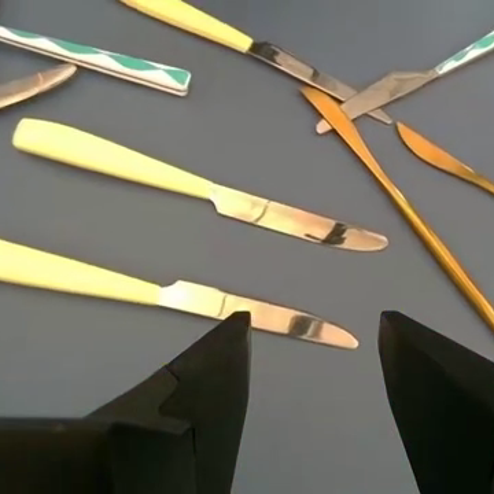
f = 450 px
Is the gold utensil seen at 426,150 closer to the image's left edge than to its right edge?
no

To get the gold utensil seen at 426,150 more centred, should the arm rotate the camera a bit right?
yes

